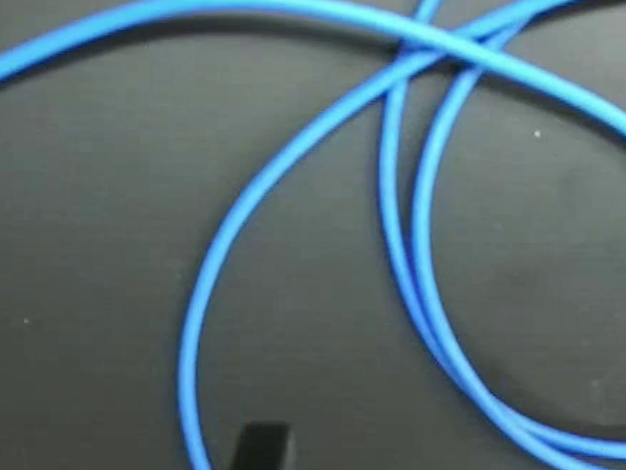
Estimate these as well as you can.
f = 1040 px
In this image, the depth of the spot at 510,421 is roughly 34.7 cm.
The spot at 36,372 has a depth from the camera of 36.4 cm.
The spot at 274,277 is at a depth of 35.3 cm.
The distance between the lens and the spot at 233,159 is 34.7 cm.
